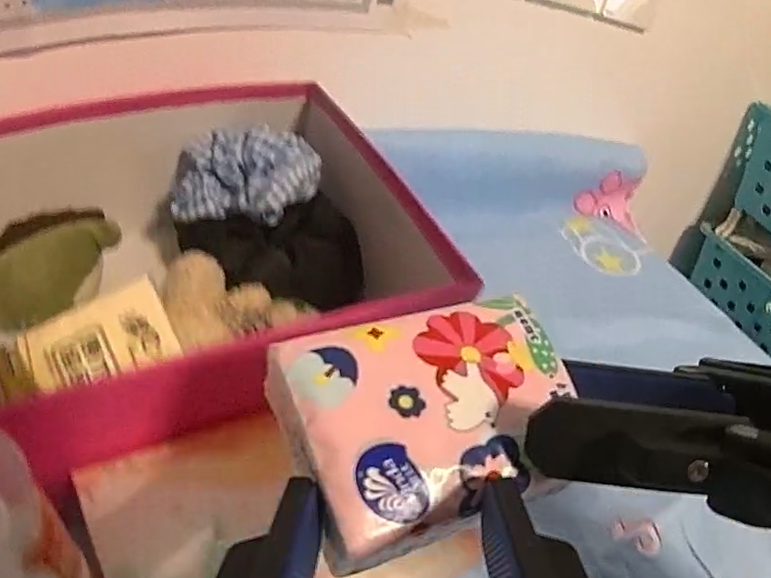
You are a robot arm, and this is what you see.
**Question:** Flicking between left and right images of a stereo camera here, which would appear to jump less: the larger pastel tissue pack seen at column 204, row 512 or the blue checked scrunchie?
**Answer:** The blue checked scrunchie

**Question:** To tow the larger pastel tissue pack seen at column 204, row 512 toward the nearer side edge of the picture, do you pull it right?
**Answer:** No

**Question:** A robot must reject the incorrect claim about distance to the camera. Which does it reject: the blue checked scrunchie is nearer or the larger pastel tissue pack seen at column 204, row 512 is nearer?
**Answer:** The blue checked scrunchie is nearer

